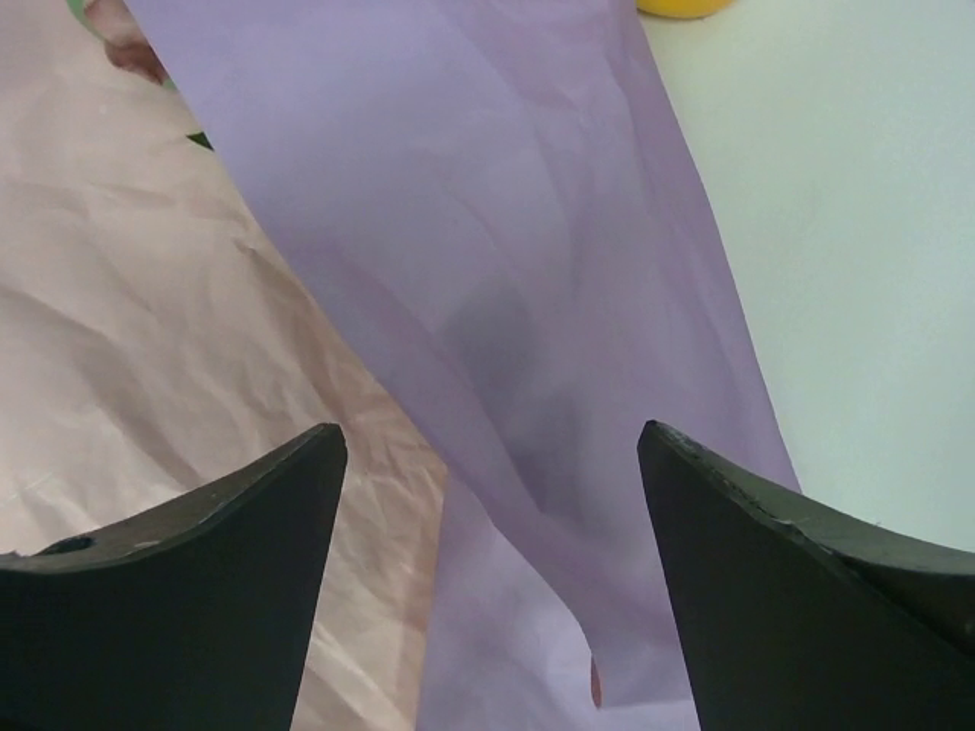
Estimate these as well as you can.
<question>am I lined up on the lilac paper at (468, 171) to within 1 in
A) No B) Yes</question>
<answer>B</answer>
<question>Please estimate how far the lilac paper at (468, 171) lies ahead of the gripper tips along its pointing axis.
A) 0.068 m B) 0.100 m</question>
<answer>B</answer>
